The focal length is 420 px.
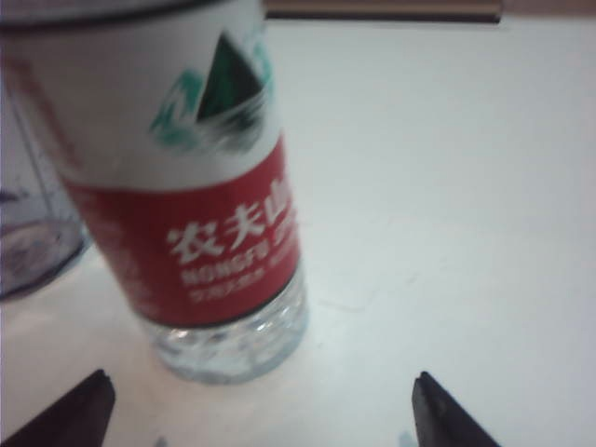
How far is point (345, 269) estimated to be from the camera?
0.20 m

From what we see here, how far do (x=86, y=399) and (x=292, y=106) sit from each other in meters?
0.30

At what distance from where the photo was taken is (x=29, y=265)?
0.20 m

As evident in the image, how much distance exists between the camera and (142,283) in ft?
0.39

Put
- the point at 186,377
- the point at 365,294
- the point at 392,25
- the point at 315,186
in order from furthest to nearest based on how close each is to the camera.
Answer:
the point at 392,25
the point at 315,186
the point at 365,294
the point at 186,377

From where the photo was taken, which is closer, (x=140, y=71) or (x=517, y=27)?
(x=140, y=71)

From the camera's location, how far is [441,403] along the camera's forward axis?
86 mm

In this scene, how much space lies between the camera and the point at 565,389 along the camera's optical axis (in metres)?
0.14

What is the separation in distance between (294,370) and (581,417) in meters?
0.10

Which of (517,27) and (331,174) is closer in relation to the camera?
(331,174)

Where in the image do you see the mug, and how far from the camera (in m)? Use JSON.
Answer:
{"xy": [28, 242], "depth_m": 0.191}

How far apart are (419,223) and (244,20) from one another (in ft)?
0.50

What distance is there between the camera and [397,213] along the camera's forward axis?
0.23 meters

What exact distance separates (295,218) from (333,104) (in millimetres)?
153

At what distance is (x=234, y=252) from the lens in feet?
0.38

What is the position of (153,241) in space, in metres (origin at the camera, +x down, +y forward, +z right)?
(0.005, 0.106, -0.038)

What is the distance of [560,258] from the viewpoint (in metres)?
0.19

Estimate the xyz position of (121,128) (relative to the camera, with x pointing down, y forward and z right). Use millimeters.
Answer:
(-19, 87, -37)

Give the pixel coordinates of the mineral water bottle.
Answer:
(187,214)
